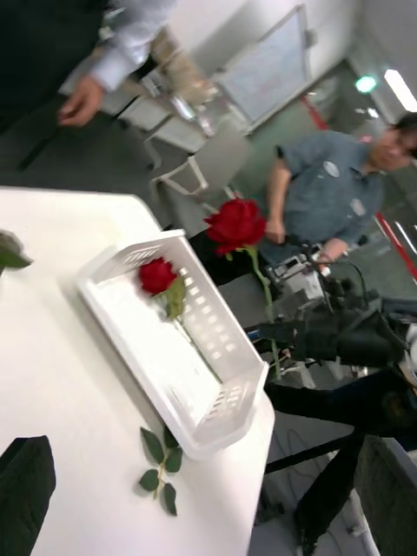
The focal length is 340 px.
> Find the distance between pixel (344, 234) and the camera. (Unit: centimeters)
148.9 centimeters
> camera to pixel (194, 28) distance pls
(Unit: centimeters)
281.3 centimeters
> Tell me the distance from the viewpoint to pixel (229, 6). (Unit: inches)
111.2 inches
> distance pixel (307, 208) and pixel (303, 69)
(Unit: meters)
3.562 meters
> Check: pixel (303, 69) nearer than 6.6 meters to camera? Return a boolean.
true
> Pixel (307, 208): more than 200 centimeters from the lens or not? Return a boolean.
false
